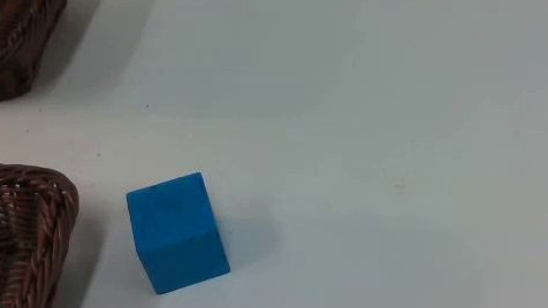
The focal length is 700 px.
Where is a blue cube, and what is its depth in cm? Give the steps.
Position in the image: (179, 247)
Edges: (160, 184), (190, 284)
Size in the image = sqrt((190 - 160)**2 + (284 - 184)**2) = 104 px
Actual size ~ 6.6 cm
Depth = focal length * actual size / size in the image = 700 * 6.6 / 104 = 44.4 cm
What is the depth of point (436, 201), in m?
0.48
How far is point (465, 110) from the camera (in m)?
0.53
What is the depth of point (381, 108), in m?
0.54
